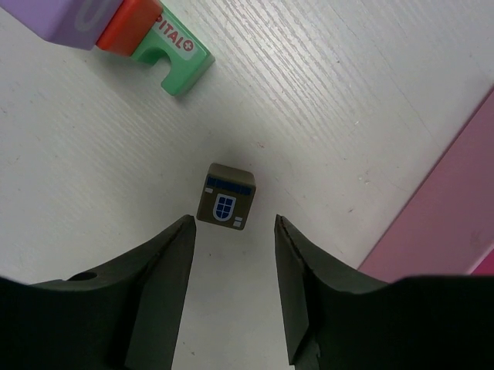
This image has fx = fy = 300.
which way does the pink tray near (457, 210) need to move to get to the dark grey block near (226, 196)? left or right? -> Left.
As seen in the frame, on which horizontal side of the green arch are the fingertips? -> Right.
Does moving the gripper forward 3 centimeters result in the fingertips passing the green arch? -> Nope.
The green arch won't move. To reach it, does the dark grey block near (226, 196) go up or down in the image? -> Up.
